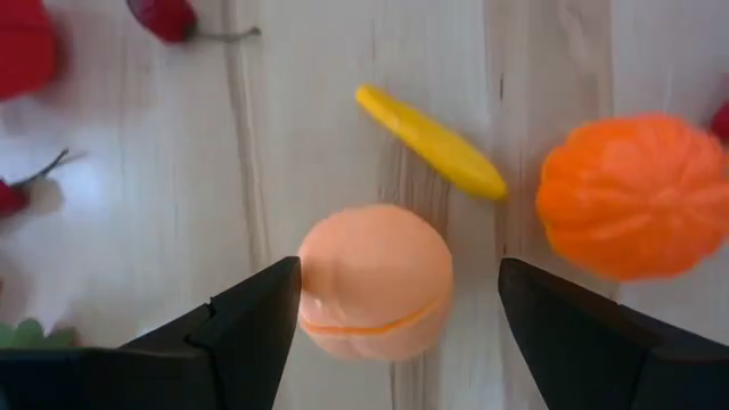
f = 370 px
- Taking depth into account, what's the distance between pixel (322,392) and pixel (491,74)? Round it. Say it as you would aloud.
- Fifteen centimetres.
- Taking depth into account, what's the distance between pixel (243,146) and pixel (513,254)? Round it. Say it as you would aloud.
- Twelve centimetres.
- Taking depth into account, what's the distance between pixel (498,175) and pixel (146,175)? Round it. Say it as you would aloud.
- Fifteen centimetres.
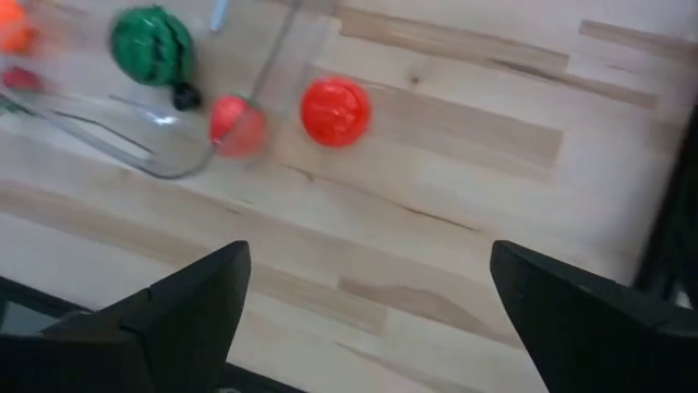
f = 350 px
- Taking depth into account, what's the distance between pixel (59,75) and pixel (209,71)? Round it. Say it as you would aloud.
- Fifteen centimetres.
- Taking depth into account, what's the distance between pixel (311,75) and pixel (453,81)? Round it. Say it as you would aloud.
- Twelve centimetres.
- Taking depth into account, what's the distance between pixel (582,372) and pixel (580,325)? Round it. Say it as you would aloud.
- One centimetre.
